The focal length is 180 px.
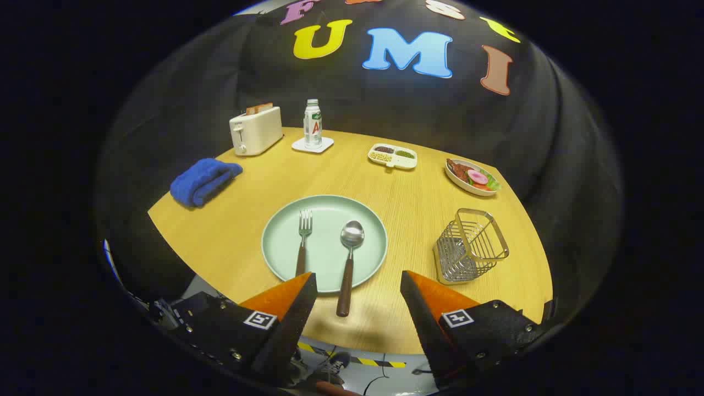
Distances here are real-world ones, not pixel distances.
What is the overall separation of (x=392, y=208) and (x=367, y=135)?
0.544m

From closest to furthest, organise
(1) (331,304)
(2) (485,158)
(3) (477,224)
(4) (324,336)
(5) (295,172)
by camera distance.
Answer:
(4) (324,336)
(1) (331,304)
(3) (477,224)
(5) (295,172)
(2) (485,158)

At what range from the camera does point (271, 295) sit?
0.095 metres

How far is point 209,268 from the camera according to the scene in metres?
0.220

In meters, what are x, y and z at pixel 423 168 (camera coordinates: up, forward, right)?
(0.133, 0.533, 0.213)

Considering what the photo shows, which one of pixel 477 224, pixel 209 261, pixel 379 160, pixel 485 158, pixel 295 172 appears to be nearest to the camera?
pixel 209 261

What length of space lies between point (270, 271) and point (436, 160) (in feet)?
2.087

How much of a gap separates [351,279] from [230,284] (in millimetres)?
197

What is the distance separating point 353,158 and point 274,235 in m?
0.380

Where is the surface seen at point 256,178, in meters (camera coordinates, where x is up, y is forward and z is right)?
(0.086, 0.442, -0.278)

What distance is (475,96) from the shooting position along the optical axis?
1.523 feet

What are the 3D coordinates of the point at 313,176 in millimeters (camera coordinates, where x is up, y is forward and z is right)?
(87, 458, -114)

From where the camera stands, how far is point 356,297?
219 mm

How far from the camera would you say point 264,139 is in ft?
1.835

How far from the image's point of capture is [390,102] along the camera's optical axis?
0.621 m

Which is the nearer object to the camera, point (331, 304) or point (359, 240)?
point (331, 304)

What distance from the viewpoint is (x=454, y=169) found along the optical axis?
505mm

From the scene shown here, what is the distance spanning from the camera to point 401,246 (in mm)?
297

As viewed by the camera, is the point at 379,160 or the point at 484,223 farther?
the point at 379,160

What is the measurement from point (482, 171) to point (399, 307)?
60.1 centimetres

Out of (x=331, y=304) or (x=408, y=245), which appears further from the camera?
(x=408, y=245)

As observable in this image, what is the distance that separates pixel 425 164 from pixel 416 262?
0.419 metres

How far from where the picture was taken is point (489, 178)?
50.3cm
